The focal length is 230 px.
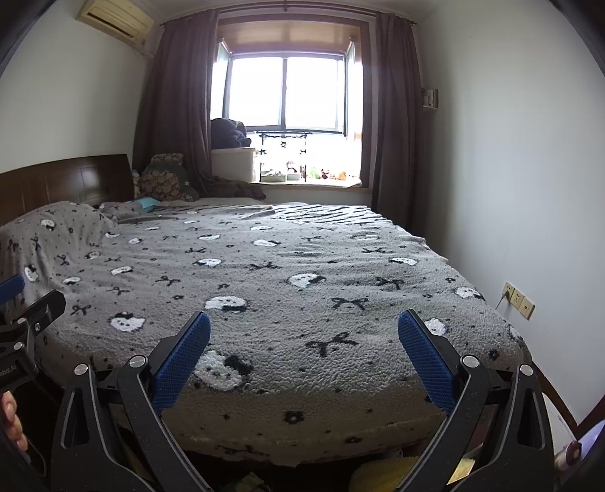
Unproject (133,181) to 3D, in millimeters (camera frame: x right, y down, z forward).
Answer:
(-1433, -574, 1551)

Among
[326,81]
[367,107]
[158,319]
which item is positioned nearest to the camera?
[158,319]

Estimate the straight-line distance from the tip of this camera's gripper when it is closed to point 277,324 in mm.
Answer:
320

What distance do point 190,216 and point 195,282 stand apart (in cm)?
81.0

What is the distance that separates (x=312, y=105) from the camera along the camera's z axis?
2.306 meters

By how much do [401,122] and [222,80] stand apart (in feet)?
6.652

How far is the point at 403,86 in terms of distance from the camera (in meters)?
1.467

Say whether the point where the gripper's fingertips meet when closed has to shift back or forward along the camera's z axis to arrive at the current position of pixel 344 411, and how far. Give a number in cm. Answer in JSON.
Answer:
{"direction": "forward", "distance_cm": 14.3}

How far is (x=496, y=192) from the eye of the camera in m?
1.016

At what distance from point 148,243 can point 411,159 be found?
1.914m

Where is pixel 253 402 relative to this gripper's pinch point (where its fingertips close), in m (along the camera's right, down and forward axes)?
(-0.071, 0.184, 0.148)

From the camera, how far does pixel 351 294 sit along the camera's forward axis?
529mm

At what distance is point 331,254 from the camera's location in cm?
75.8

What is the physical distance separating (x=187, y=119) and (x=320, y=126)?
1468mm

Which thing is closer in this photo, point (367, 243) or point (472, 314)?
point (472, 314)

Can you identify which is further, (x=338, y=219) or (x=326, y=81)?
(x=326, y=81)

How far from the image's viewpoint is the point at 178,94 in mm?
1494

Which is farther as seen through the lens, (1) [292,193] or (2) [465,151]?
(1) [292,193]

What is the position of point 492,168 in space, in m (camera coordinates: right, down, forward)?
(1.192, -0.504, 1.020)

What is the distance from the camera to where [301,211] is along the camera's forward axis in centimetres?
142.3

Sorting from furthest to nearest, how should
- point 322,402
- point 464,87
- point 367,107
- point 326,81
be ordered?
1. point 326,81
2. point 367,107
3. point 464,87
4. point 322,402

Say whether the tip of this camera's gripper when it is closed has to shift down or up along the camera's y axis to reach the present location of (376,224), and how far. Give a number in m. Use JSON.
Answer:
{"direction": "up", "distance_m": 0.159}

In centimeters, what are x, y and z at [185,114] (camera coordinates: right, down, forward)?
(-97.7, -113.5, 155.1)

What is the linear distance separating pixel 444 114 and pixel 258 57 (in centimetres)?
217.2

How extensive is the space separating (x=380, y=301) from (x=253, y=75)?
9.279ft

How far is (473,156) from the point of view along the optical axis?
118.3 centimetres

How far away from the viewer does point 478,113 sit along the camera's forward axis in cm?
103.1
